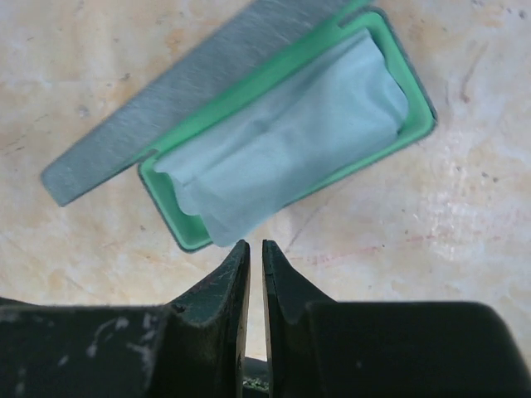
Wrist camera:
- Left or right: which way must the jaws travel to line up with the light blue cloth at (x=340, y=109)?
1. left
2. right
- 2
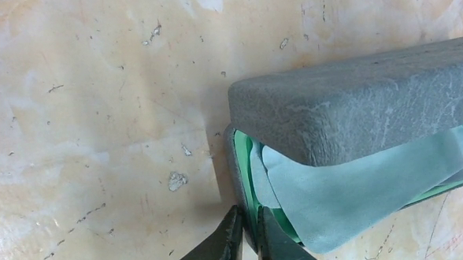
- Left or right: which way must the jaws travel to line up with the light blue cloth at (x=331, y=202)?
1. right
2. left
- 1
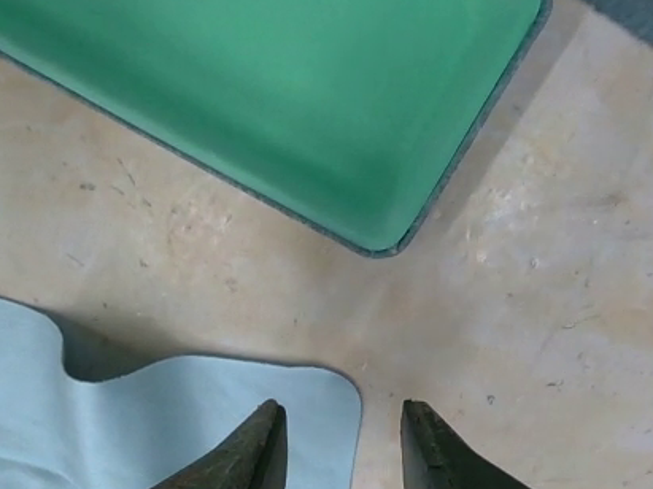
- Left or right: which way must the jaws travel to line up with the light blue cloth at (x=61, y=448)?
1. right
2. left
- 2
